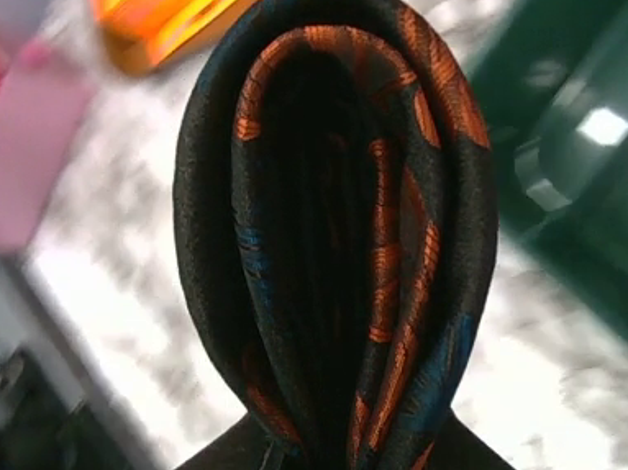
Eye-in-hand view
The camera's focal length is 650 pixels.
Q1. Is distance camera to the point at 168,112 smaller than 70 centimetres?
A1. yes

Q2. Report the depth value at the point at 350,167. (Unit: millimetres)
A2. 99 millimetres

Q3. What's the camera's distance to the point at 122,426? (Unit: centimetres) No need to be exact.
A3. 52 centimetres

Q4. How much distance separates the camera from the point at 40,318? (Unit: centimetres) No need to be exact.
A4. 59 centimetres

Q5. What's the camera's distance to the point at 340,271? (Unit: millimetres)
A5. 97 millimetres

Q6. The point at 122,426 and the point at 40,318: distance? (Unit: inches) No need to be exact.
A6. 5 inches

